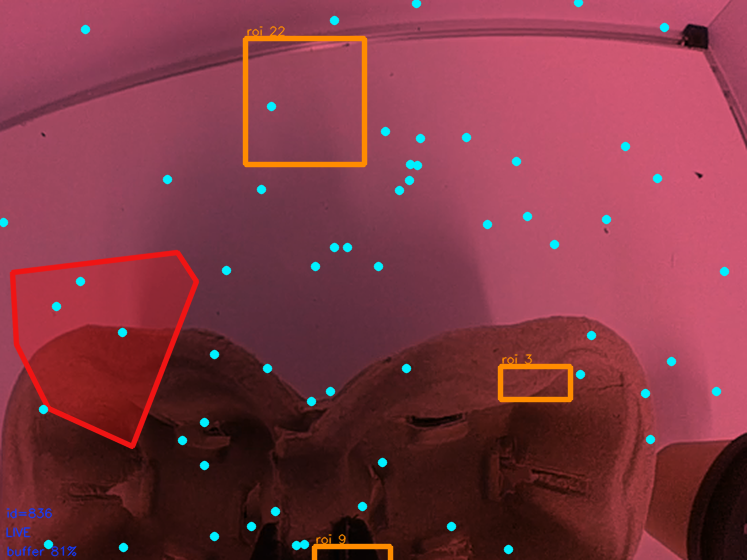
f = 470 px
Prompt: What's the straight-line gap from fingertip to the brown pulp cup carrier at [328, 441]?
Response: 0.026 m.

